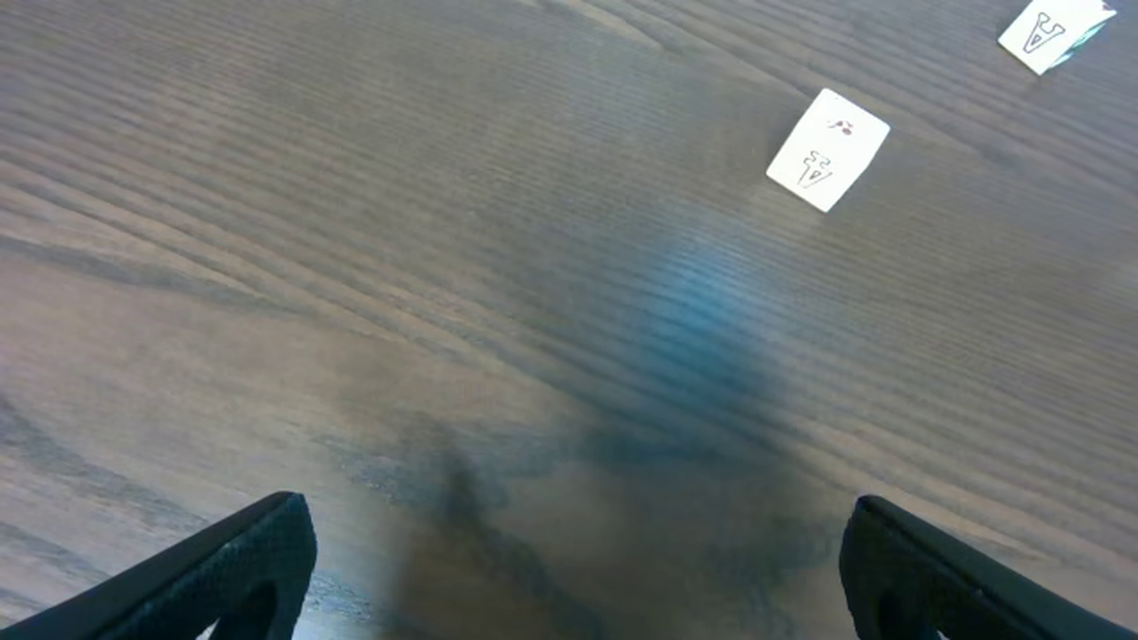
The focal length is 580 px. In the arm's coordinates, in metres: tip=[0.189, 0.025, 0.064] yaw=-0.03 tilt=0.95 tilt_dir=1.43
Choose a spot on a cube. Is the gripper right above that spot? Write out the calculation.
Cube: at (1057, 25)
Where the gripper would land: (527, 565)
Error right in the picture ≈ 0.257 m
Error up in the picture ≈ 0.259 m
Picture right, in the arm's axes = (cos(yaw), sin(yaw)) = (cos(-0.03), sin(-0.03)) = (1.000, -0.030)
Picture up, in the arm's axes = (-sin(yaw), cos(yaw)) = (0.030, 1.000)
Move = error right * picture right + error up * picture up = 0.257 * (1.000, -0.030) + 0.259 * (0.030, 1.000) = (0.265, 0.251) m
New position = tip + move = (0.189, 0.025) + (0.265, 0.251) = (0.454, 0.276) m
Length of the move = sqrt(0.265^2 + 0.251^2) = 0.365 m
Lined up (within 0.02 m)? 0.365 >= 0.02, so no
